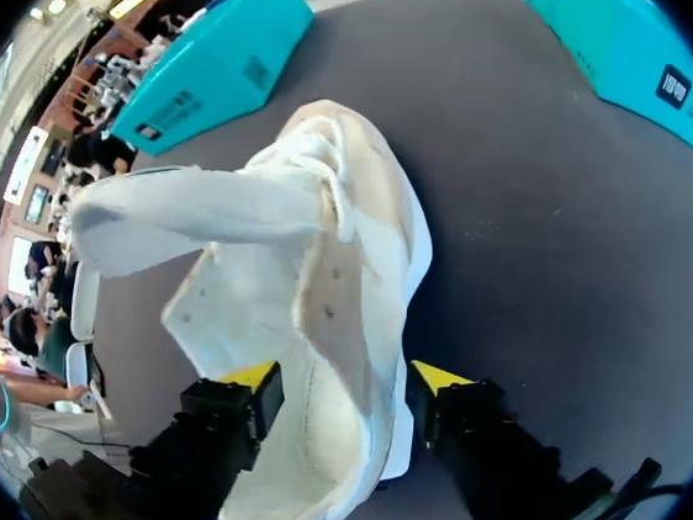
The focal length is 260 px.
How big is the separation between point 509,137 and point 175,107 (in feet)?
1.41

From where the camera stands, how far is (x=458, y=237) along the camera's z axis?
0.552 feet

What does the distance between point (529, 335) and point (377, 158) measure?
148 millimetres

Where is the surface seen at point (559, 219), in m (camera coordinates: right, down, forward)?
(0.153, -0.030, 0.139)

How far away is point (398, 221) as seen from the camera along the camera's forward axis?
0.438 feet

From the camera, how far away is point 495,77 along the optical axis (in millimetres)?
180

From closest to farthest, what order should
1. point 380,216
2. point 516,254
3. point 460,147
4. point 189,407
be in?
point 189,407
point 380,216
point 516,254
point 460,147

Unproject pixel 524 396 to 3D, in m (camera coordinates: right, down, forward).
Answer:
(0.119, 0.089, 0.125)

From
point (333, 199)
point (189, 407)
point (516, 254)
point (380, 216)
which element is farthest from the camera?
point (516, 254)

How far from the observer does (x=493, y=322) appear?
5.77 inches

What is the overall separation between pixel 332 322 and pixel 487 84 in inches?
10.18

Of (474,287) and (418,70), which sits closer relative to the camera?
(474,287)

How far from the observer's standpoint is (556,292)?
0.13 meters

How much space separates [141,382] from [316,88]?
0.51 metres

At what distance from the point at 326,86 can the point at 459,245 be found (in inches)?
9.37

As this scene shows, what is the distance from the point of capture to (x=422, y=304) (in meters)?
0.17

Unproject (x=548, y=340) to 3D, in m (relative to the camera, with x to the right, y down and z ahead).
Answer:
(0.134, 0.052, 0.128)

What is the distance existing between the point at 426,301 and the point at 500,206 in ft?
0.29

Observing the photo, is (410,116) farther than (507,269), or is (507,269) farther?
(410,116)

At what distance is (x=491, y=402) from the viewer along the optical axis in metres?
0.06

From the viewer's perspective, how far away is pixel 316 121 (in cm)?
12.7

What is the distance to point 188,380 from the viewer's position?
9.51 inches

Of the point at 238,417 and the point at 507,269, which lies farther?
the point at 507,269
